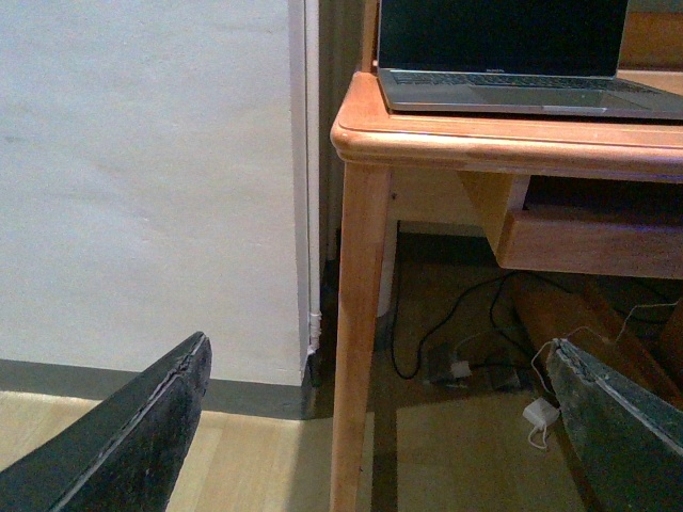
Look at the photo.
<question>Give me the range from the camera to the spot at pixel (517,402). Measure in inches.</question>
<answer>approx. 40.9 in</answer>
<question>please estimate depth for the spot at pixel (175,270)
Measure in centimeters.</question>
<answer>approx. 78.4 cm</answer>
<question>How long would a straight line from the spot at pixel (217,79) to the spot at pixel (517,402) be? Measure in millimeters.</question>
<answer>approx. 962 mm</answer>
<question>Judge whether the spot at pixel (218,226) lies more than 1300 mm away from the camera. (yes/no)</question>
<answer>no</answer>
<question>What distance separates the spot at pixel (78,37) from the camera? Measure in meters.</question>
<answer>approx. 0.584 m</answer>
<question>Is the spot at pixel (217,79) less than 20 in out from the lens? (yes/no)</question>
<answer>no</answer>
